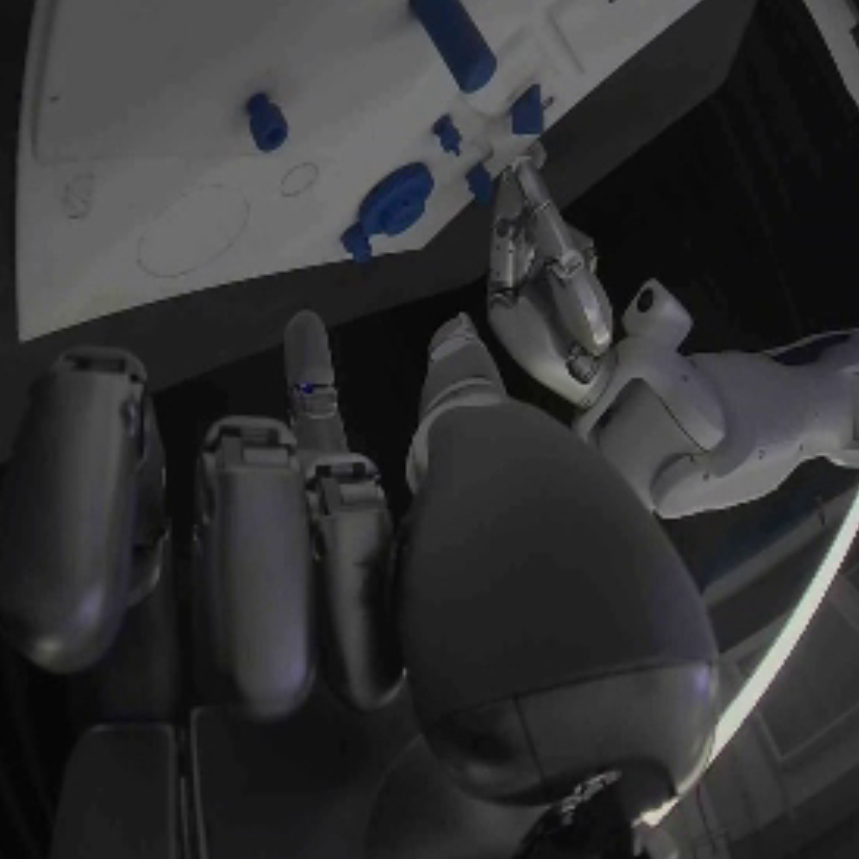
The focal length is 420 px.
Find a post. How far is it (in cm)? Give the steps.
Pixel: (392, 204)
Endpoints: (345, 242), (430, 178)
Span in pixels = √((430 − 345)² + (242 − 178)²) = 106 px
Real span ≈ 7.4 cm
Distance from the camera = focal length × real span / span in pixels = 420 × 7.4 / 106 = 29.3 cm
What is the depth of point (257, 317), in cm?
35.4
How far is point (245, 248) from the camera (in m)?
0.240
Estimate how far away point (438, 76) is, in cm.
20.3
